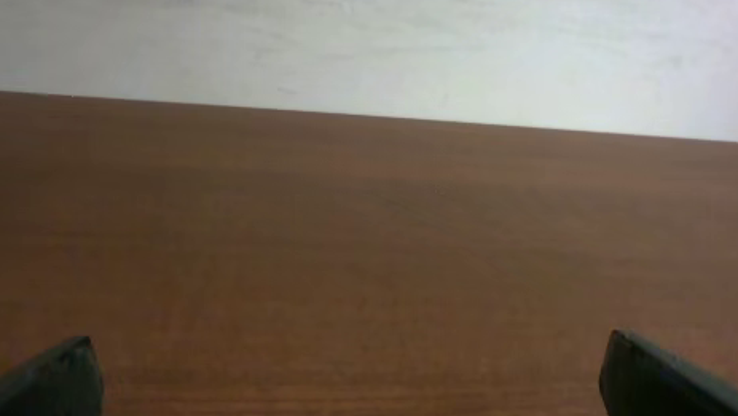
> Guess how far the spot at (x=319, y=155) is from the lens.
53.1cm
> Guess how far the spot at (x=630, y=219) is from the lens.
48.7cm
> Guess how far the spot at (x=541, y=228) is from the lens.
45.8cm
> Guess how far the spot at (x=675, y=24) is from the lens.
59.8cm
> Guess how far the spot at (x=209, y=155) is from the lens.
50.8cm
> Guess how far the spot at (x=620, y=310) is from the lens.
38.0cm
